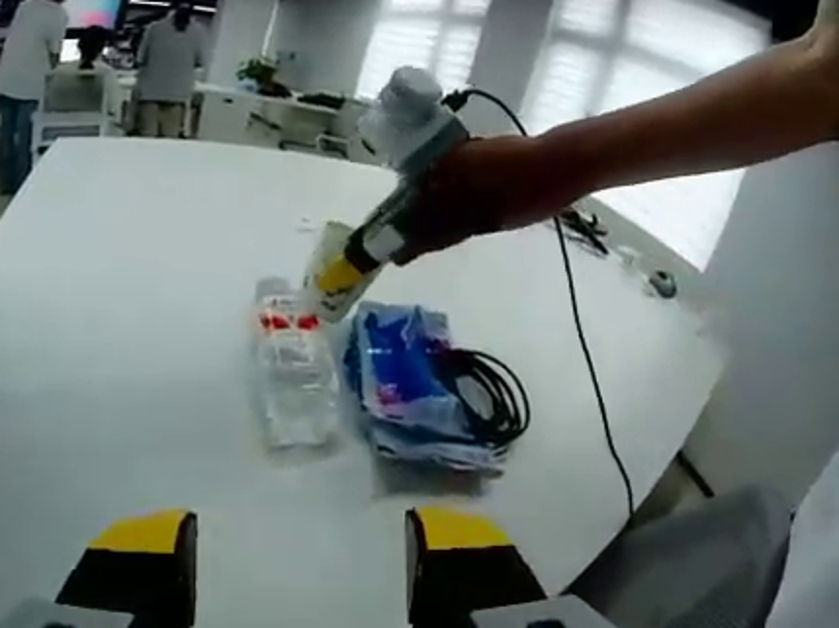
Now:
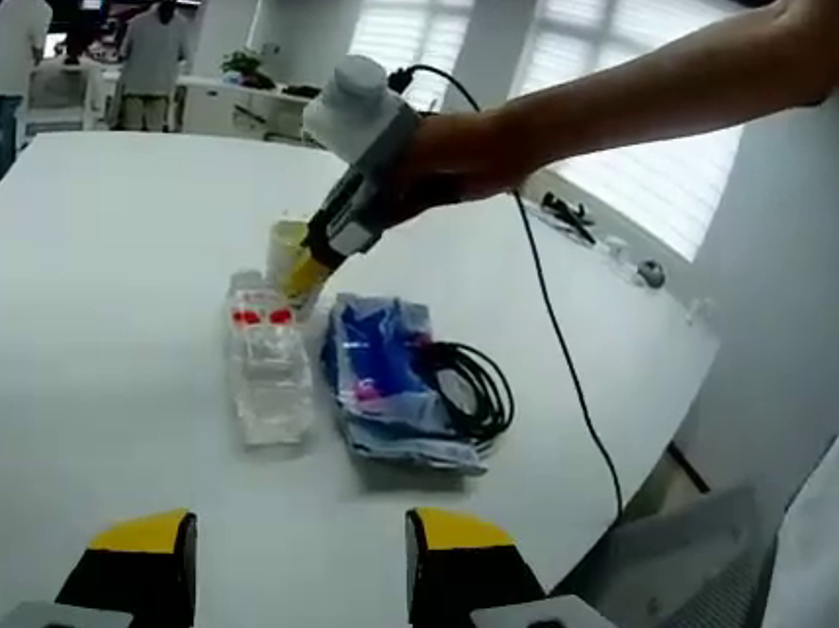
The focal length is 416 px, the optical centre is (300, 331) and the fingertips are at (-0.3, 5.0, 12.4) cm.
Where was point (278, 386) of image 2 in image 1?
[305, 389]
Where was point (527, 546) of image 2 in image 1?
[528, 548]
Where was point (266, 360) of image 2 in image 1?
[294, 364]
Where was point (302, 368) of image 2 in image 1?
[328, 372]
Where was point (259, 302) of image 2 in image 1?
[286, 308]
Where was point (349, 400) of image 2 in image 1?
[373, 404]
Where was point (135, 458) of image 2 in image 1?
[162, 458]
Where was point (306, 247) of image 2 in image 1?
[343, 251]
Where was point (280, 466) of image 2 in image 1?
[304, 467]
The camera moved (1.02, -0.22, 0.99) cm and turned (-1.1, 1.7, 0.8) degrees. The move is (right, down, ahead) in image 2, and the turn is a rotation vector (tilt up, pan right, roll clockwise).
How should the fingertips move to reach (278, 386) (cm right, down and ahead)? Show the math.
In image 1: (305, 389)
Lens distortion: small
Corrected for the turn = (305, 389) rotated by (1.1, -1.7, -0.8) degrees = (293, 381)
Disparity in x = 293 - 278 = 15 px
Pixels from centre = 293 - 300 = -7 px
Depth = (focal length · move right - pixels from centre · move ahead) / disparity = (416 · 1.02 - (-7) · 0.99) / 15 = (424.32 - (-6.93)) / 15 = 431.25 / 15 = 28.8 cm
Right of the camera = (x - centre x) · depth / focal length = (278 - 300) · 28.8 / 416 = -1.5 cm
Down from the camera = (y - centre y) · depth / focal length = (386 - 331) · 28.8 / 416 = 3.8 cm
Offset = (right, down, depth) - fingertips = (-1.5, 3.8, 28.8) - (-0.3, 5.0, 12.4) = (-1.2, -1.2, 16.4) cm
Between the fingers? no
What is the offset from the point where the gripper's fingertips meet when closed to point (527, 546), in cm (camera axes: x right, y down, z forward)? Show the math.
In image 1: (528, 548)
Lens distortion: too large to triangulate
Depth ≈ 24.7 cm
Right of the camera ≈ 17.0 cm
Down from the camera ≈ 16.2 cm
Offset = (right, down, depth) - fingertips = (17.0, 16.2, 24.7) - (-0.3, 5.0, 12.4) = (17.3, 11.2, 12.3) cm
Between the fingers? no
